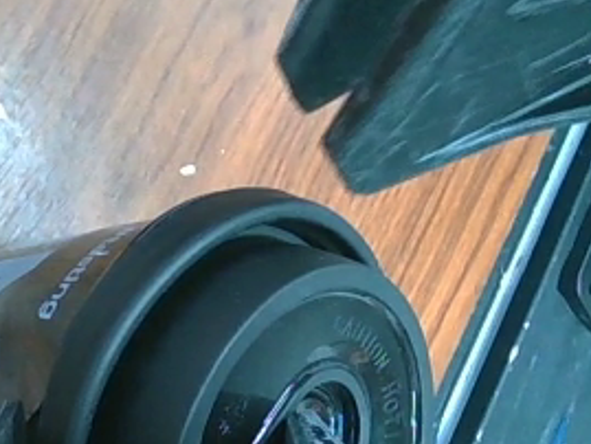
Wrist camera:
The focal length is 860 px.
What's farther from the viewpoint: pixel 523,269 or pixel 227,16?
pixel 523,269
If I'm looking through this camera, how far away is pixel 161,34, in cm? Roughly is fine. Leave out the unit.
25
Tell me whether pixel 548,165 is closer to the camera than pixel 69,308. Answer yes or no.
No
